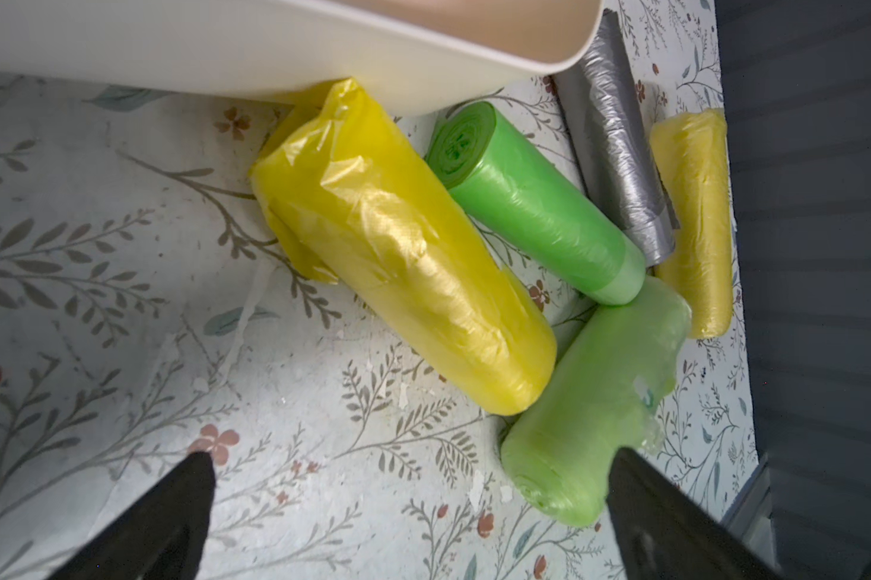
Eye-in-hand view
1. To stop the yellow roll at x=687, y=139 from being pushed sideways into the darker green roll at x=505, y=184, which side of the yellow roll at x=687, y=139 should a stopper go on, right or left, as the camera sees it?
left
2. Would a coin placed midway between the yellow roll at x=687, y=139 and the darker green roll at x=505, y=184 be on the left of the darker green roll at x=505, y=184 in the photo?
no
